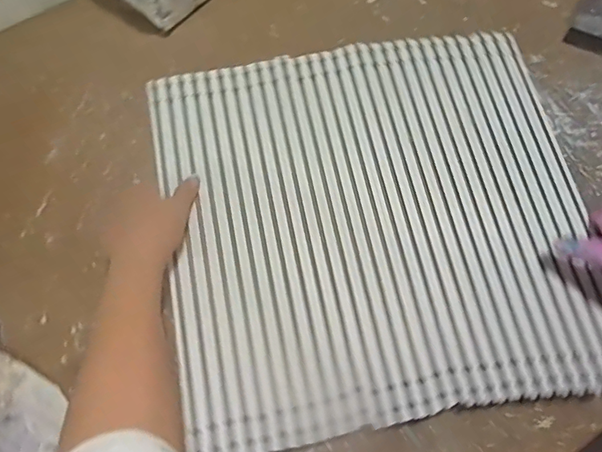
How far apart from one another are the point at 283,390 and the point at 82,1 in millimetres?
573

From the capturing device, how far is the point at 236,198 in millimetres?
495

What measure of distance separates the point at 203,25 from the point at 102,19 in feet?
0.425

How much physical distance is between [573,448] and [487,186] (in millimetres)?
283

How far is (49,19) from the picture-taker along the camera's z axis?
2.106 feet

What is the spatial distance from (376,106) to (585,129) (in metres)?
0.267

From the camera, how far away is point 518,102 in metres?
0.498

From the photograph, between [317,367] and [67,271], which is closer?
[317,367]

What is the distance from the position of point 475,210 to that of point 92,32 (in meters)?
0.543

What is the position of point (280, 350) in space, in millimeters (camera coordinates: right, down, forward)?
(-18, 122, 431)

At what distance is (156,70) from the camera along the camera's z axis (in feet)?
2.044

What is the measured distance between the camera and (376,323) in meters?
0.427

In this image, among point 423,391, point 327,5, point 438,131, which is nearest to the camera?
point 423,391

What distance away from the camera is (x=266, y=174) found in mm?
500

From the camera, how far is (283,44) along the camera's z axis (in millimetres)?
623

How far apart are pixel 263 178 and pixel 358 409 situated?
262mm

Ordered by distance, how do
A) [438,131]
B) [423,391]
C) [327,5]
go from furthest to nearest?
[327,5] > [438,131] > [423,391]

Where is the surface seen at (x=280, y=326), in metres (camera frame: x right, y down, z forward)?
(-0.018, 0.100, 0.440)

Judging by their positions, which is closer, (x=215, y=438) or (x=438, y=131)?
(x=215, y=438)

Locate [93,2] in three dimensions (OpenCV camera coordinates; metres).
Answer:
(-0.270, -0.295, 0.651)

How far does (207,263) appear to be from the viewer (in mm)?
470

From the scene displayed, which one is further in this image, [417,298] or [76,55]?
[76,55]

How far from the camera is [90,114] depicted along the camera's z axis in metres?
0.604
